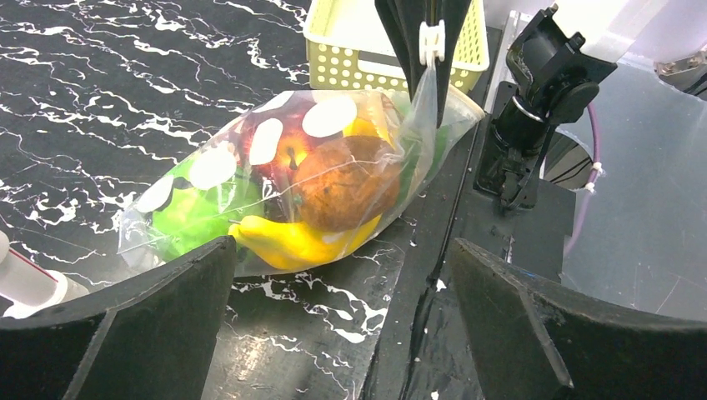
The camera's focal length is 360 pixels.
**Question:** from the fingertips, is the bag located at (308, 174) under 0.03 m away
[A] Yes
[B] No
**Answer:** B

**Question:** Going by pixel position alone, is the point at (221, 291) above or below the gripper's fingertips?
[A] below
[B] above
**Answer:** A

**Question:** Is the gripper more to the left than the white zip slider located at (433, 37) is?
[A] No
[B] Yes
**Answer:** B

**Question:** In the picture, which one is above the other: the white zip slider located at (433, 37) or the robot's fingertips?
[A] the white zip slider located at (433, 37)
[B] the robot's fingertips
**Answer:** A

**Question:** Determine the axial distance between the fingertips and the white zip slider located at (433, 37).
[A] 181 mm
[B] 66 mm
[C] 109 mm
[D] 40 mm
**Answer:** B

